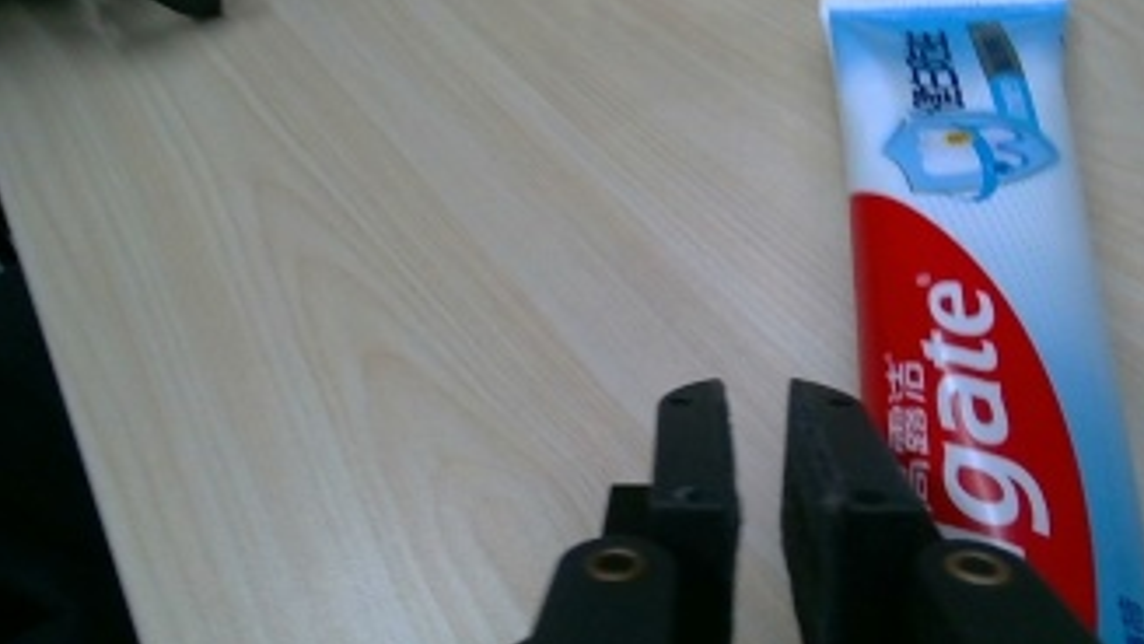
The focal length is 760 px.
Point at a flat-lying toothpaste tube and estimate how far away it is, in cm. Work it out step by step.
Location: (984, 358)
Edges: (860, 362), (1103, 327)
Size in the image = sqrt((1103 - 860)^2 + (362 - 327)^2) = 246 px
Real size ≈ 4.2 cm
Depth = focal length * real size / size in the image = 760 * 4.2 / 246 = 13.0 cm
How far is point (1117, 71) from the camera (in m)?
0.18
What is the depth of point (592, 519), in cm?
14.8
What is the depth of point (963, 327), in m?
0.12
